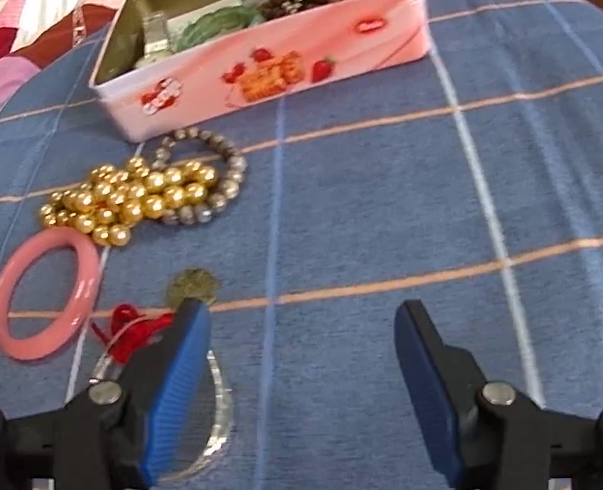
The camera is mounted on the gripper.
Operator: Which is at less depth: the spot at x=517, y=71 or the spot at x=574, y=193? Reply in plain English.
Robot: The spot at x=574, y=193 is closer.
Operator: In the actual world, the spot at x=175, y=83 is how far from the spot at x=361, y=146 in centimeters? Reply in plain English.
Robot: I get 10.8cm.
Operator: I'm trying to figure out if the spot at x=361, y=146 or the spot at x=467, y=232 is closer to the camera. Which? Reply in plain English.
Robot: the spot at x=467, y=232
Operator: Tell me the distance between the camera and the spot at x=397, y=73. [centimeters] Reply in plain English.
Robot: About 22.6cm from the camera.
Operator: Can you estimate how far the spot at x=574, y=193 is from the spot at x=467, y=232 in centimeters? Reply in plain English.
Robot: About 5.2cm.
